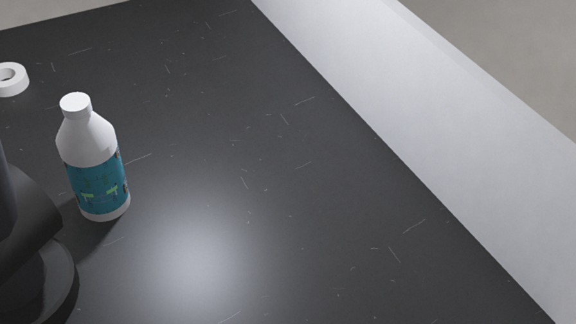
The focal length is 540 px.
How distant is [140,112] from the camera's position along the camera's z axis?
81.9 cm

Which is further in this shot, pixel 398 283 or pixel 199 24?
pixel 199 24

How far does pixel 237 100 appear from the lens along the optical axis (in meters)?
0.850

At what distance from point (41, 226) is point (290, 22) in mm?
569

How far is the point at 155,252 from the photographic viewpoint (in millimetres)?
658

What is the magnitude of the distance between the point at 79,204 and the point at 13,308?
150mm

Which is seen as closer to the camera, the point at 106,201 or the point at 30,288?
the point at 30,288

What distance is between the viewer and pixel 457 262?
2.216 feet

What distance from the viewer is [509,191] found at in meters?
0.621

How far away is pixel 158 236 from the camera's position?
26.51 inches

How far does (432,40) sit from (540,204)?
226 millimetres

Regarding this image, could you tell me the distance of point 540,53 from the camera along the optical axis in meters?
2.140

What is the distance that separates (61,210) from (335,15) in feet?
1.540

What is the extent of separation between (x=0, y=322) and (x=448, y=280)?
49.6 centimetres

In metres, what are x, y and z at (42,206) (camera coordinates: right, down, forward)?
(-0.233, 0.042, 0.515)

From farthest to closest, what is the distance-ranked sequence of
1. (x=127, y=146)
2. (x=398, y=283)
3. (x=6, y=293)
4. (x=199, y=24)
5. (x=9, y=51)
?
(x=199, y=24) → (x=9, y=51) → (x=127, y=146) → (x=398, y=283) → (x=6, y=293)

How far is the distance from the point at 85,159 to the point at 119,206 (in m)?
0.102

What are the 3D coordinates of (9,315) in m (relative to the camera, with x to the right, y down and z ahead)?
(-0.284, 0.157, 0.557)

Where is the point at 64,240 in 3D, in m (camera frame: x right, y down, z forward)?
(-0.271, 0.095, 0.661)

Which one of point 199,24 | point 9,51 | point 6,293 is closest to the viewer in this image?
point 6,293

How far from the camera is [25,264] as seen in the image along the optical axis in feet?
1.765

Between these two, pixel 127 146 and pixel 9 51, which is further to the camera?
pixel 9 51

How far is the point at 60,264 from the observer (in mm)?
599
